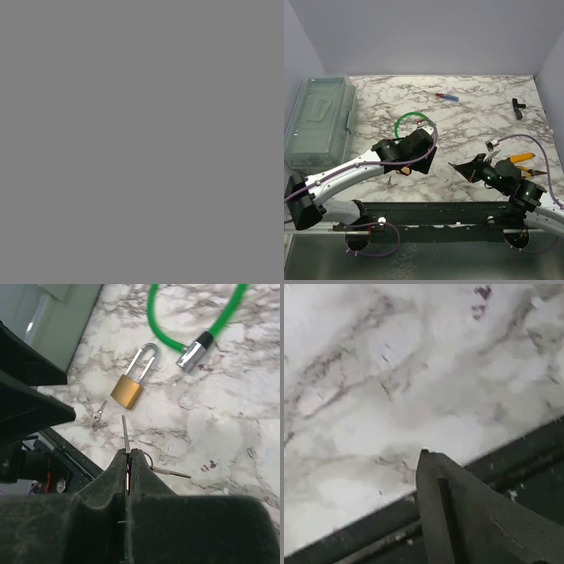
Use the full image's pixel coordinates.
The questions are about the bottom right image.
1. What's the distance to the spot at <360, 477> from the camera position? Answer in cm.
About 31cm.
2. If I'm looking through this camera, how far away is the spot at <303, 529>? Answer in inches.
About 12in.
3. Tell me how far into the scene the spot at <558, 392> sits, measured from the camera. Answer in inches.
About 13in.
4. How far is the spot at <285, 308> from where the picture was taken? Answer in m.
About 0.27m.
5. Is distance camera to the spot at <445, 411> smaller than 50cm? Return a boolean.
True
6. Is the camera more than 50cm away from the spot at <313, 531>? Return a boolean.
False
